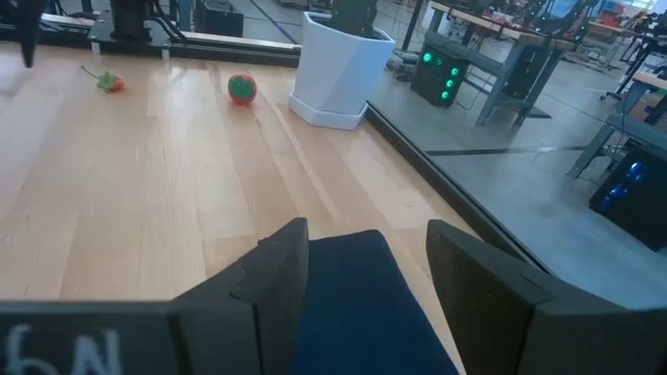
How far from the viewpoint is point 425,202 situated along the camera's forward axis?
418 millimetres

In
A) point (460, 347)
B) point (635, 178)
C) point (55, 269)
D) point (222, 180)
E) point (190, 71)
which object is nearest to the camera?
point (460, 347)

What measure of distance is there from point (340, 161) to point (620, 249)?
2.203 meters

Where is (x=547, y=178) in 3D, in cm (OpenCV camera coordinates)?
(157.4, -5.6, 246.0)

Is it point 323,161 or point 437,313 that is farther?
point 323,161

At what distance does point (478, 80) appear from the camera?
11.266ft

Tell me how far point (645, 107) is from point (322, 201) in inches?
120.96

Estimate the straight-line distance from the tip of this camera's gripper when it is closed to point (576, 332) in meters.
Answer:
0.066

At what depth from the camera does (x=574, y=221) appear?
203.9 centimetres

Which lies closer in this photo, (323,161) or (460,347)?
(460,347)

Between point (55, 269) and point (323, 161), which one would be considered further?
point (323, 161)

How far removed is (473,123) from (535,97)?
683 mm

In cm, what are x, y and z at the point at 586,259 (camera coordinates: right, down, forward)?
(132.2, 38.3, 174.8)

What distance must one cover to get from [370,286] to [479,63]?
129.62 inches

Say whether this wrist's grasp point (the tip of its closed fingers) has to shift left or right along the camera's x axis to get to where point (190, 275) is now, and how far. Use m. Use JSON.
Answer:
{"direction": "left", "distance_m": 0.119}

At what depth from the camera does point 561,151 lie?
2.973m

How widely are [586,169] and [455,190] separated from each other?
9.311 feet

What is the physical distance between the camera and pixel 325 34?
45.5cm

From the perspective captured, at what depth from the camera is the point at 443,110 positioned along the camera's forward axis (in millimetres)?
3196

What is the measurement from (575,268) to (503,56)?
2193 millimetres

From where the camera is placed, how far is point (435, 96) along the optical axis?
3327mm

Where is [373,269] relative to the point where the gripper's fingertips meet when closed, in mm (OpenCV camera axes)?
(24, 51, 175)

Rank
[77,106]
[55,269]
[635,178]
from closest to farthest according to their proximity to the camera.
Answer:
[55,269]
[77,106]
[635,178]

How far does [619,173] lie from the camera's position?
2.083 metres

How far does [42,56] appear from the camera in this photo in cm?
51.8

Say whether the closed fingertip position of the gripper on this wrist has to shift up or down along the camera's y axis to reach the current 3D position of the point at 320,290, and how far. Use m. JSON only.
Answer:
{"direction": "down", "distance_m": 0.060}

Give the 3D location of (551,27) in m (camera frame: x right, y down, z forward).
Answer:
(1.874, -1.353, 2.864)
